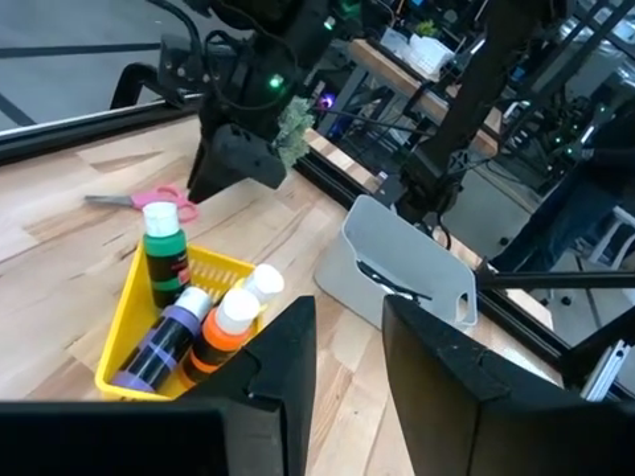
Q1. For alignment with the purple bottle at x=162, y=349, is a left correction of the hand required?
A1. yes

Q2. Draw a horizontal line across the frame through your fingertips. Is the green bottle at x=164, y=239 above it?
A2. yes

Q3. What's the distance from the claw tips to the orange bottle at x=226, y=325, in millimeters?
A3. about 213 millimeters

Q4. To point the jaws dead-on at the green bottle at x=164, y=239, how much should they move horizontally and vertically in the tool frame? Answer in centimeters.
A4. 13.3 centimeters to the left / 6.1 centimeters down

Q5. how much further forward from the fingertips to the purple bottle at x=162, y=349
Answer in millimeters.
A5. about 173 millimeters

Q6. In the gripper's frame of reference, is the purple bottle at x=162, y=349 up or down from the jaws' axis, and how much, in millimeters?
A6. 127 millimeters down

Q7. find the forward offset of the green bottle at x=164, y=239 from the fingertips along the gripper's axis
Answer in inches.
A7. about 9.0 inches

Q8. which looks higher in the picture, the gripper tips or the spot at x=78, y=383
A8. the gripper tips

